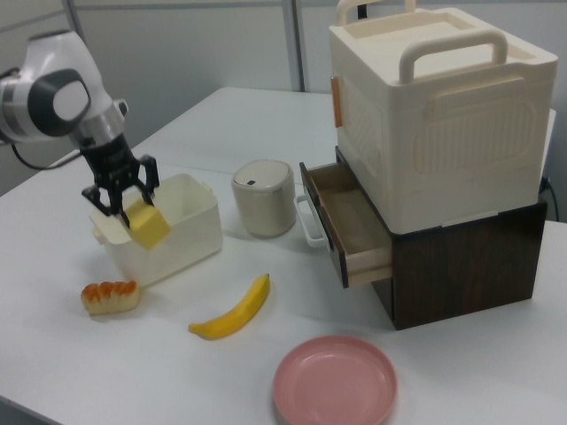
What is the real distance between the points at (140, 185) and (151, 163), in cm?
4.5
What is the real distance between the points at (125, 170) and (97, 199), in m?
0.07
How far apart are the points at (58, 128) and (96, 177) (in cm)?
17.3
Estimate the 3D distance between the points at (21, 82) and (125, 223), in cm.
32.2
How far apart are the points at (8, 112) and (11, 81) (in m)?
0.05
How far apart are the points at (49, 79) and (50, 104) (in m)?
0.04
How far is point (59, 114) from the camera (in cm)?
75.3
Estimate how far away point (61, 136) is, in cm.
77.9
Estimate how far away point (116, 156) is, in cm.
89.6
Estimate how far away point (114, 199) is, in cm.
94.9
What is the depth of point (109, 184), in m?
0.93
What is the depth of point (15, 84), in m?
0.74
